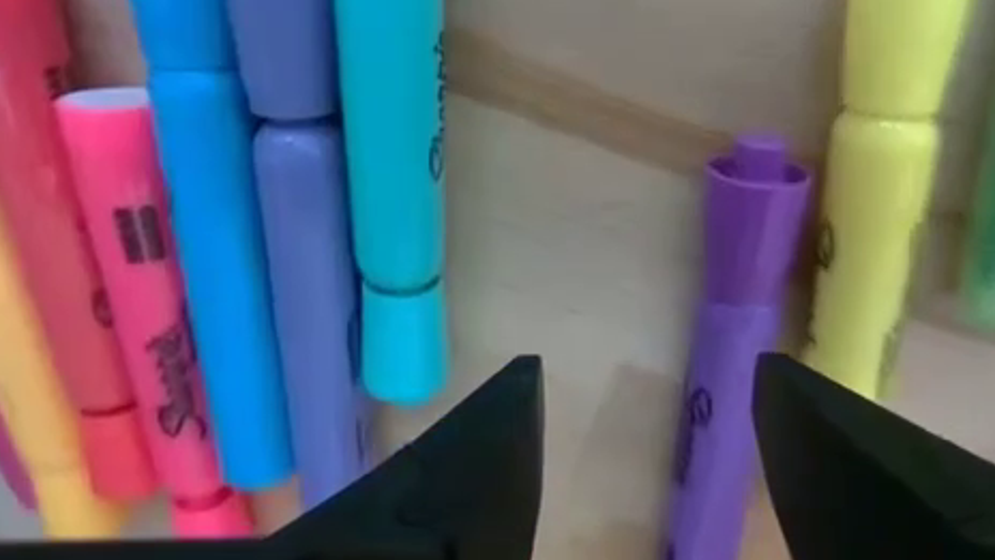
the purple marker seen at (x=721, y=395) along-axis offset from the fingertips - 2.4 centimeters.
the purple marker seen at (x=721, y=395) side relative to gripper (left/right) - Right.
